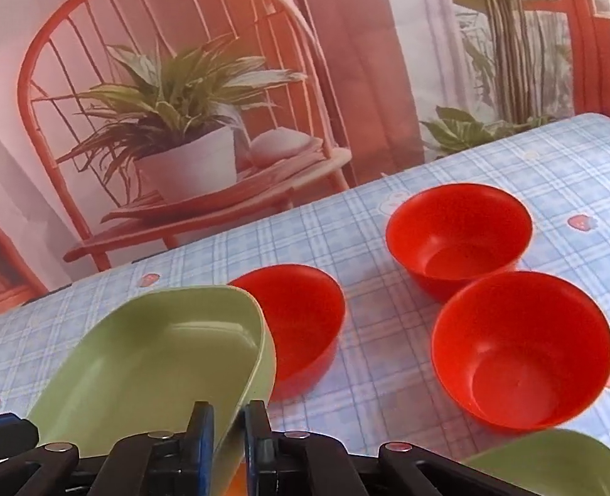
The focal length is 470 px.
Q1. Depth check: which is nearer the camera, the point at <110, 44> or the point at <520, 368>?
A1. The point at <520, 368>.

Q2. Where along the depth axis is the point at <541, 315>, counting from the camera? (Unit: millimetres)
A2. 296 mm.

Q3. So how far is the point at <502, 474> from the point at <21, 467>? (Unit: millimetres)
A3. 248 mm.

Q4. Is it the point at <502, 474> or the point at <21, 467> that's farther from the camera?
A4. The point at <502, 474>.

Q5. Distance, the point at <438, 432> to the point at <541, 315>? (Unit: millimetres)
A5. 108 mm.

Q6. How far back from the lens is the point at <63, 141>? (Unit: millimetres)
A6. 586 mm.

Q7. I need the actual distance from the point at <63, 141> to the point at <110, 44>, not the on-screen one. (Unit: millimetres)
A7. 158 mm.

Q8. What's the distance to the point at <438, 432> from the camera position? (Unit: millimetres)
A8. 284 mm.

